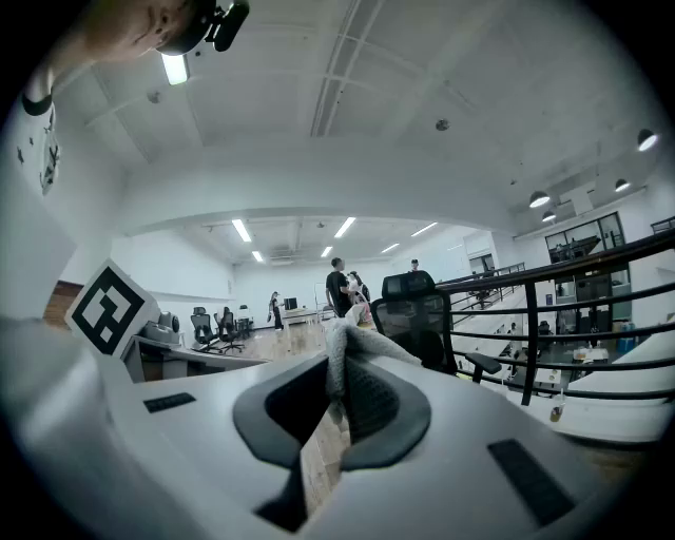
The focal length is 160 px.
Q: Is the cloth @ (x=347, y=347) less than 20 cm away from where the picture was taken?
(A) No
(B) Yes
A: B
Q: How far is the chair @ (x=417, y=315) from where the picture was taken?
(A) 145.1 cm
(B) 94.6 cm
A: B
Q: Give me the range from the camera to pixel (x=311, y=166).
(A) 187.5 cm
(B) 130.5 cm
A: A
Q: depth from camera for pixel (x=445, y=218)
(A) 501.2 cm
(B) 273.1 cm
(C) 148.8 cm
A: B
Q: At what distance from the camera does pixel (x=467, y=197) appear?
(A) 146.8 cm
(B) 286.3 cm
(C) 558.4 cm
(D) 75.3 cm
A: B
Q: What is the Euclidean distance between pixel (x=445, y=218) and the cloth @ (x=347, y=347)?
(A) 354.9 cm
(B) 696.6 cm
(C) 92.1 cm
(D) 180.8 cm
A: A
